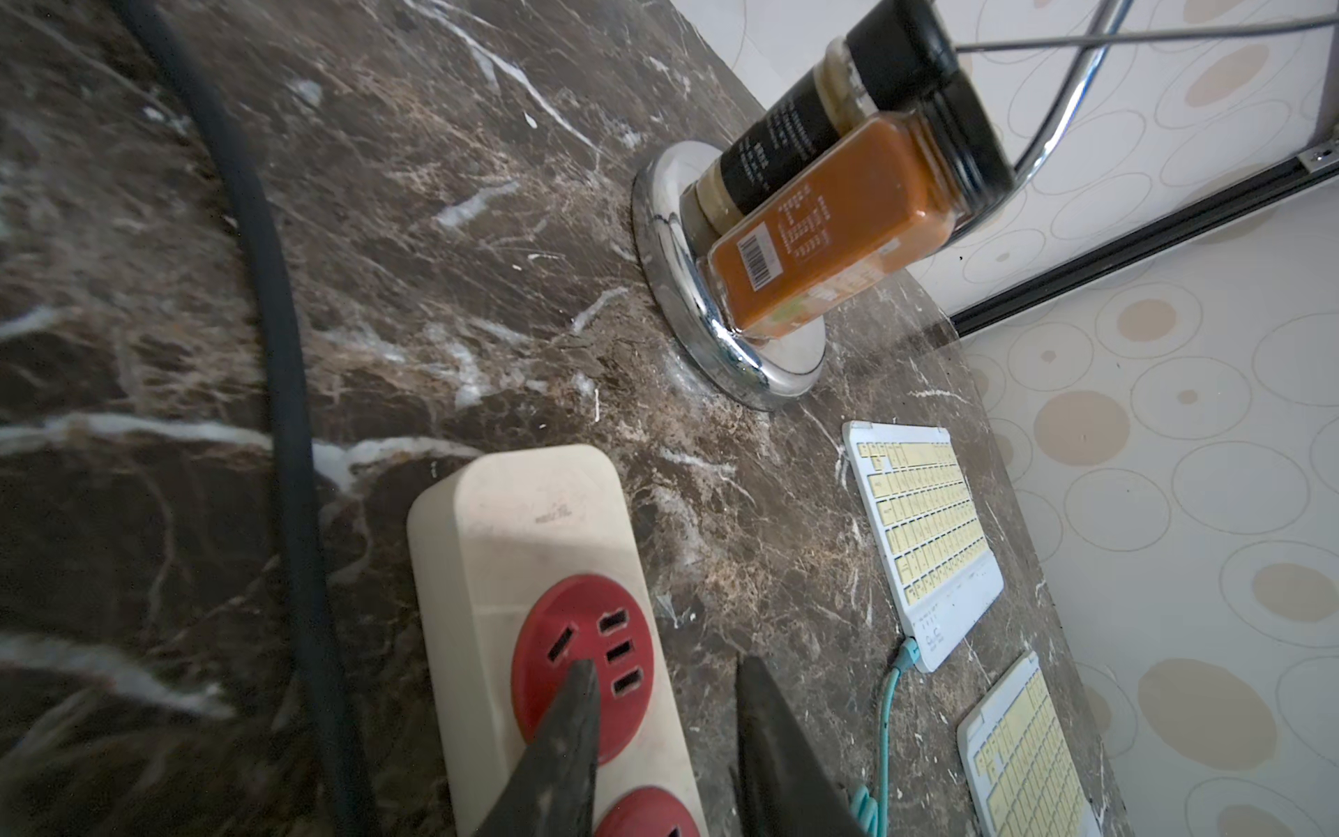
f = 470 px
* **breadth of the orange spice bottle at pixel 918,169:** 4.8 centimeters.
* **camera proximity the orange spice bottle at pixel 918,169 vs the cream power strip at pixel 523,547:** The cream power strip.
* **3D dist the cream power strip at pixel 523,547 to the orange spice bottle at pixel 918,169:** 16.5 centimeters.
